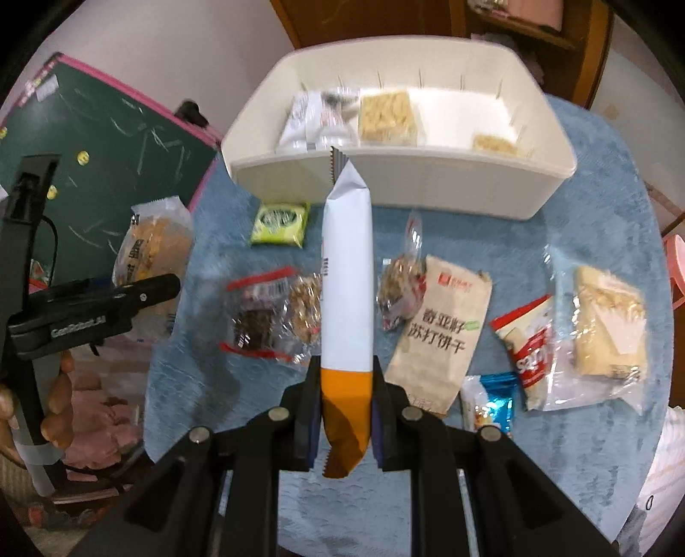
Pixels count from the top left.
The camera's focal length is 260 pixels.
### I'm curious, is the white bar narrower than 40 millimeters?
Yes

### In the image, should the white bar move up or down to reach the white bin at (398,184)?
Up

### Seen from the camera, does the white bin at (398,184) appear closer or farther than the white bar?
Farther

